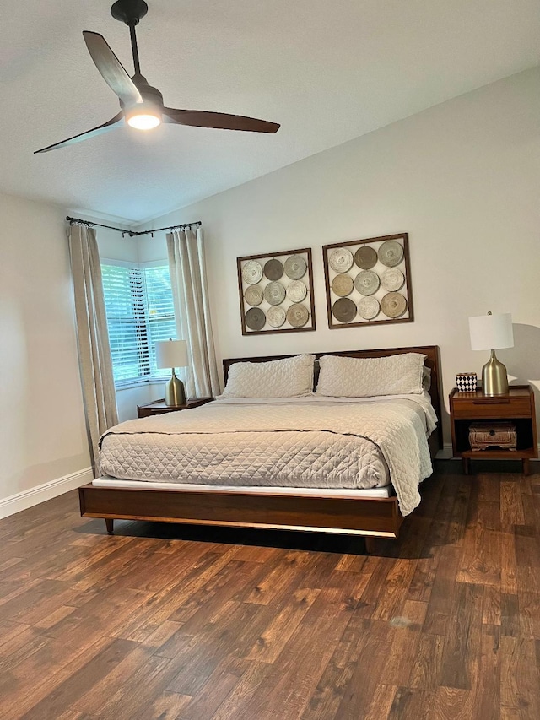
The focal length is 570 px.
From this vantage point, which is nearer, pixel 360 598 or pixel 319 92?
pixel 360 598

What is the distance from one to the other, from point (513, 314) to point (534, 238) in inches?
24.1

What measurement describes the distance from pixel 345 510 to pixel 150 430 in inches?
54.5

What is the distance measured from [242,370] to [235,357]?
0.49m

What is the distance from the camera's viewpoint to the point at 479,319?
4.27 metres

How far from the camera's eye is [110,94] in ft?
11.2

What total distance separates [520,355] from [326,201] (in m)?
2.15

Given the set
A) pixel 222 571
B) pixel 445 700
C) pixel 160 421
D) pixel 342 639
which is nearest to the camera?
pixel 445 700

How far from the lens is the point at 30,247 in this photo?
4.73 meters

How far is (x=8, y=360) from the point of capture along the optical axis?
4457mm

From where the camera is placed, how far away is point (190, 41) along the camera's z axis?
3.09 meters

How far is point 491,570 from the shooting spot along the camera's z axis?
2.68 m

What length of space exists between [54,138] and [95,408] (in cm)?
235

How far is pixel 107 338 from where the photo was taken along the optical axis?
17.6ft

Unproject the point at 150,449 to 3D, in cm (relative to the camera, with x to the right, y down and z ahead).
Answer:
(-74, 56, 357)

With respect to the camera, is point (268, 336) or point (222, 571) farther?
point (268, 336)

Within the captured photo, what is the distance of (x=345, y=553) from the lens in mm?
3049

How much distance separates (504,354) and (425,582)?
2615 millimetres

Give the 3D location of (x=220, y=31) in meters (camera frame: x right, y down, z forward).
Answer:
(-0.26, -1.75, 3.06)

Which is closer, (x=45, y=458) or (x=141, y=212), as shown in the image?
(x=45, y=458)

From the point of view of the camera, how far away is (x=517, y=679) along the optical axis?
1.85 meters

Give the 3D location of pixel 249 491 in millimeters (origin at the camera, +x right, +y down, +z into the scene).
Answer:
(-118, 749, 3262)

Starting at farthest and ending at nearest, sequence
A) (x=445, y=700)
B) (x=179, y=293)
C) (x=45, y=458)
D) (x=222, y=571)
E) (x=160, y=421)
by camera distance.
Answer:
(x=179, y=293) > (x=45, y=458) > (x=160, y=421) > (x=222, y=571) > (x=445, y=700)
